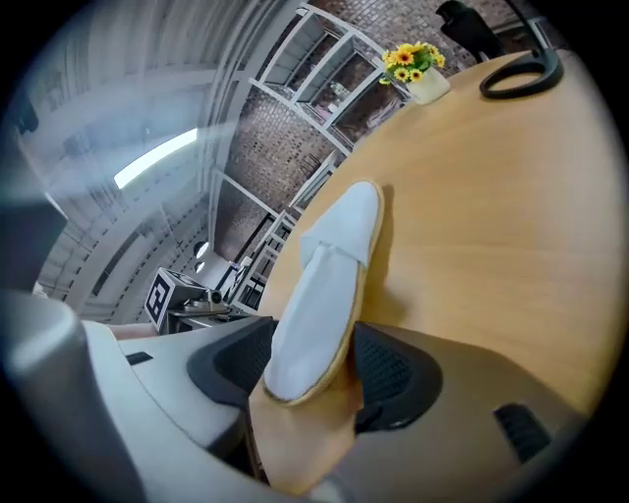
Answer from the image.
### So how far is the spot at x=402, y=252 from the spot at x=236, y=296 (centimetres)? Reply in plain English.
Measured in 3D, the distance from the spot at x=402, y=252 to the spot at x=236, y=296 is 165.4 centimetres.

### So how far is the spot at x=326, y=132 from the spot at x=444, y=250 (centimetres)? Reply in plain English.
Measured in 3D, the distance from the spot at x=326, y=132 to the spot at x=444, y=250 is 184.5 centimetres.

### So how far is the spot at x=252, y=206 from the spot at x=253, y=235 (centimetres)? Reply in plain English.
Measured in 3D, the distance from the spot at x=252, y=206 to the spot at x=253, y=235 is 103.9 centimetres.

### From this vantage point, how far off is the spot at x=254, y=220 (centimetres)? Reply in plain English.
The spot at x=254, y=220 lies at roughly 440.6 centimetres from the camera.

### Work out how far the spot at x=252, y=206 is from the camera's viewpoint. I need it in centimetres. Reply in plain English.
The spot at x=252, y=206 appears at a camera distance of 392.9 centimetres.

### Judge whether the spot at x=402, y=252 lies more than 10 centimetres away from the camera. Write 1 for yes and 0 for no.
1

